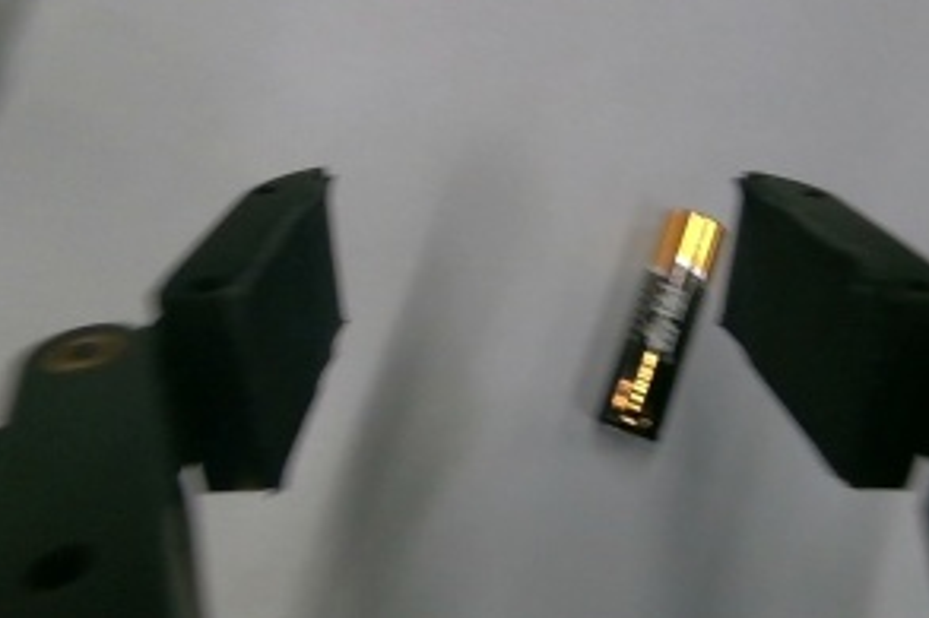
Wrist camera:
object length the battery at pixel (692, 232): 48 mm
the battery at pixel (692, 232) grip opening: 12 mm
